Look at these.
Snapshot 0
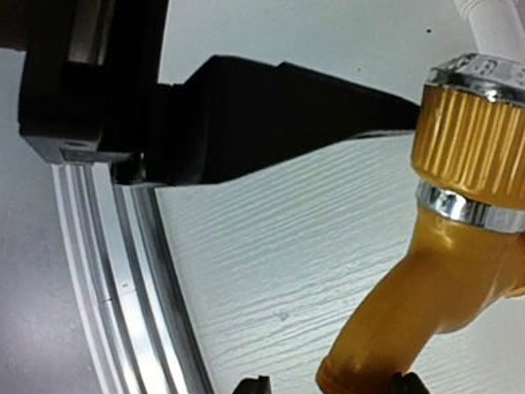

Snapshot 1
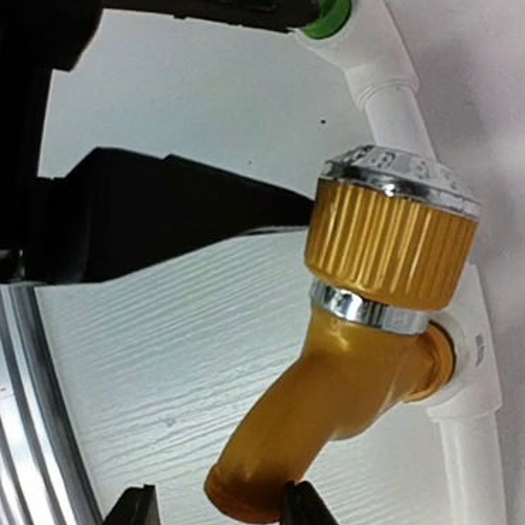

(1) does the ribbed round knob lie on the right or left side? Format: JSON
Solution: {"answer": "right"}
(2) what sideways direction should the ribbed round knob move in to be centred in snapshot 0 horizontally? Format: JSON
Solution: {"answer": "left"}
